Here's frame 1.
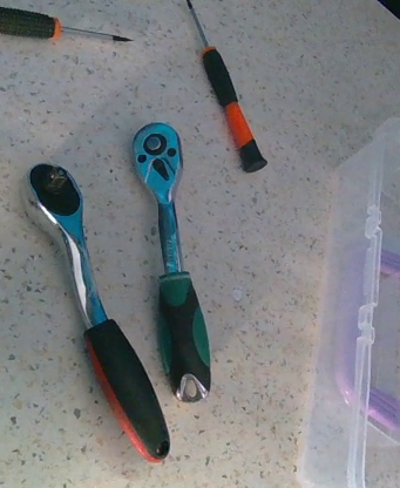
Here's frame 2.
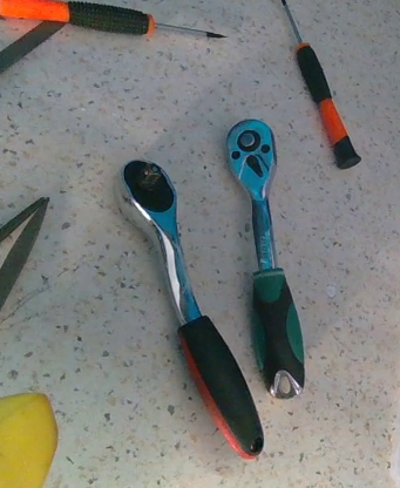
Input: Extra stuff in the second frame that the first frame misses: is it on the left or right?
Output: left
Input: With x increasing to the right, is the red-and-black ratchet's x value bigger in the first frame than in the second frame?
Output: no
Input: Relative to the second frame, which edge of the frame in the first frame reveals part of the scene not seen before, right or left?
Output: right
